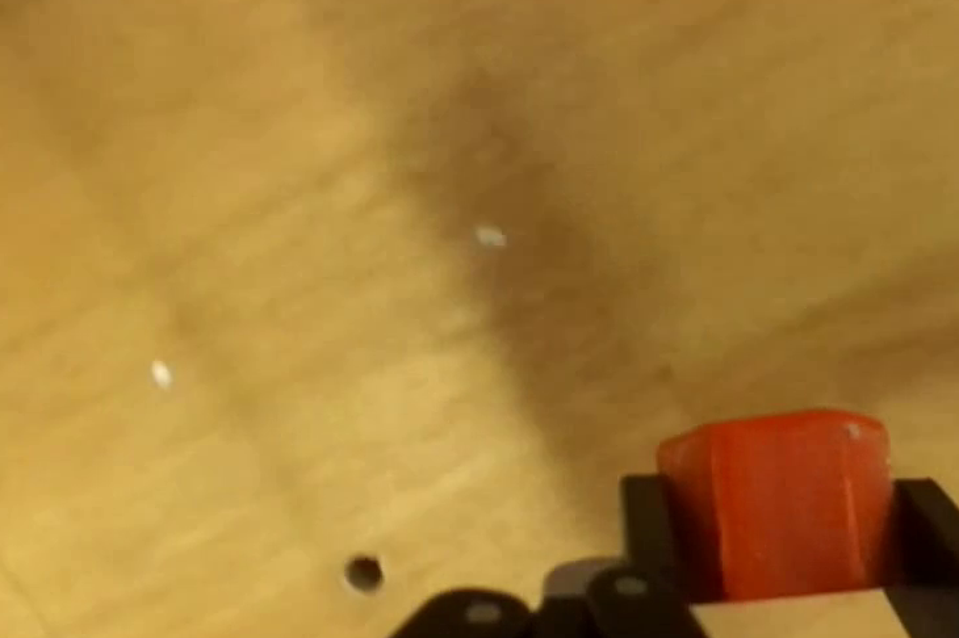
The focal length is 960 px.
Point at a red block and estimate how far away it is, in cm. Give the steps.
Pixel: (778, 479)
Edges: (769, 416), (787, 595)
Size in the image = sqrt((787 - 769)^2 + (595 - 416)^2) = 180 px
Physical size ≈ 2.8 cm
Depth = focal length * physical size / size in the image = 960 * 2.8 / 180 = 14.9 cm
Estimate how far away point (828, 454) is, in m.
0.150
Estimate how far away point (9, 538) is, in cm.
23.7
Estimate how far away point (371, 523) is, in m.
0.231
